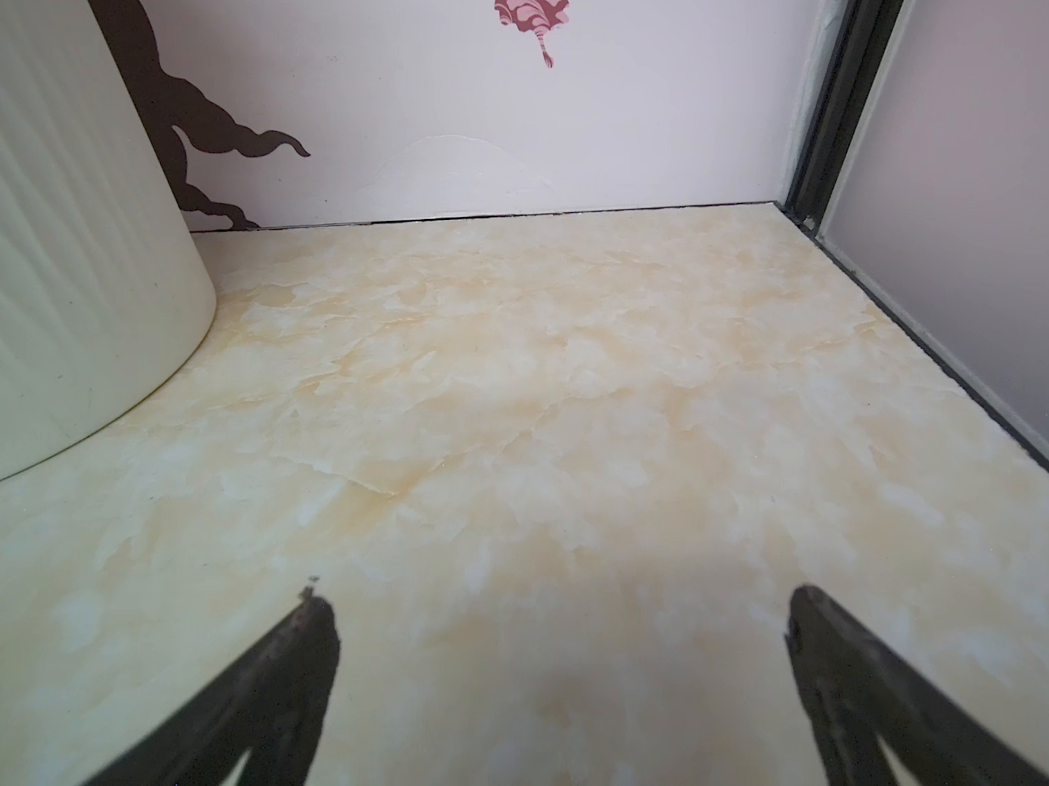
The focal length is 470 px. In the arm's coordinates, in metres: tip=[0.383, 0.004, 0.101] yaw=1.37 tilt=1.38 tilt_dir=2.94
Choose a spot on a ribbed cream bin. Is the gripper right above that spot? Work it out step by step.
Ribbed cream bin: pixel (66, 297)
Going straight down, the gripper lands at: (560, 754)
Offset right in the picture: about -0.228 m
Offset up in the picture: about 0.143 m
Picture right, in the arm's axes = (cos(yaw), sin(yaw)) = (cos(1.37), sin(1.37)) = (0.199, 0.980)
Picture up, in the arm's axes = (-sin(yaw), cos(yaw)) = (-0.980, 0.199)
Move = offset right * picture right + offset up * picture up = -0.228 * (0.199, 0.980) + 0.143 * (-0.980, 0.199) = (-0.186, -0.195) m
Goal = tip + move = (0.383, 0.004) + (-0.186, -0.195) = (0.197, -0.191) m
Distance to move = sqrt((-0.186)^2 + (-0.195)^2) = 0.269 m
Lined up (within 0.02 m)? 0.269 >= 0.02, so no
